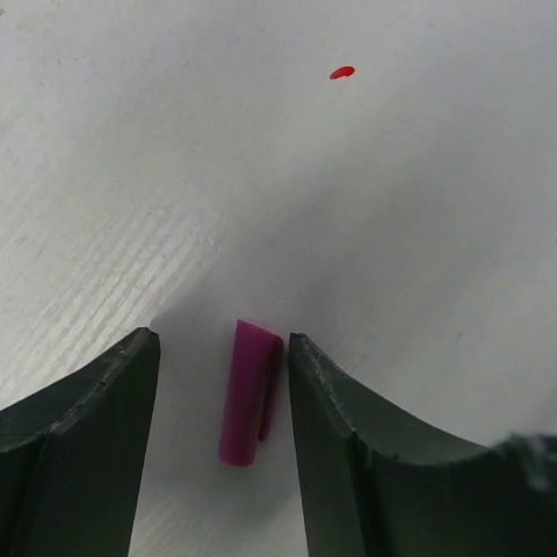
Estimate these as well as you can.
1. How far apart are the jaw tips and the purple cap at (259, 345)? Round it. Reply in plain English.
Looks like 0.01 m.
